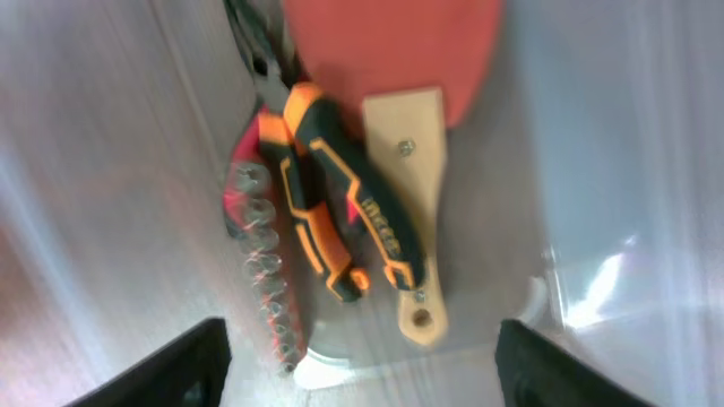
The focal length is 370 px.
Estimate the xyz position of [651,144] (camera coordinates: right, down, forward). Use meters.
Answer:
(0.147, -0.029, 0.183)

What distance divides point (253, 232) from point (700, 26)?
0.233 meters

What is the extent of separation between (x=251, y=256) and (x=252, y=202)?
1.27 inches

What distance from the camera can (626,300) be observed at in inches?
7.97

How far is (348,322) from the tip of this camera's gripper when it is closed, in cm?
12.8

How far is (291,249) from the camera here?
20.6 cm

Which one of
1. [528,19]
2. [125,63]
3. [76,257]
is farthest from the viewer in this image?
[76,257]

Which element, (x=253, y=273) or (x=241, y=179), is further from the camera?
(x=253, y=273)

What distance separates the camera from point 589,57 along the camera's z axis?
176mm

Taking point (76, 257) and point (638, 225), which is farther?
point (76, 257)

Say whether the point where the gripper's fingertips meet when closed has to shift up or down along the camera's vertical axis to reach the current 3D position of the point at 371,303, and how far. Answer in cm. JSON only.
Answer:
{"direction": "down", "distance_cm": 2.4}

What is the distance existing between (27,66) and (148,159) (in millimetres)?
80

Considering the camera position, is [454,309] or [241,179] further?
[454,309]

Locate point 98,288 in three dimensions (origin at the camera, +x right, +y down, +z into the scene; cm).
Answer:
(-16.1, 5.4, 22.5)

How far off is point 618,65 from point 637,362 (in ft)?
0.548

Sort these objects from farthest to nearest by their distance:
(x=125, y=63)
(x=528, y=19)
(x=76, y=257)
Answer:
(x=76, y=257)
(x=125, y=63)
(x=528, y=19)

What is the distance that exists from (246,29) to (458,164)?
124mm

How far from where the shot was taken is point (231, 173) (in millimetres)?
179

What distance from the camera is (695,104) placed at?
0.178 metres

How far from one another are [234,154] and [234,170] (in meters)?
0.024

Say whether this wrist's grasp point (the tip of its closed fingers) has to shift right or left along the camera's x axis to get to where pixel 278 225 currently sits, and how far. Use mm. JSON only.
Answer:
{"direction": "left", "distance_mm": 42}

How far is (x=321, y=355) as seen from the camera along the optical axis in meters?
0.224

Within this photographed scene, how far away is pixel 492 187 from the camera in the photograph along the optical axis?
197mm

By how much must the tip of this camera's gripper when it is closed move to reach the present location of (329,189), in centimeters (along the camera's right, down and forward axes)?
(-1.4, -4.1, 8.8)

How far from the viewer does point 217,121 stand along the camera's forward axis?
0.196 meters

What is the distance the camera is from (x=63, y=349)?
0.779 ft

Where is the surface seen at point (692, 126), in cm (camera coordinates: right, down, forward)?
(16.5, -3.8, 18.0)
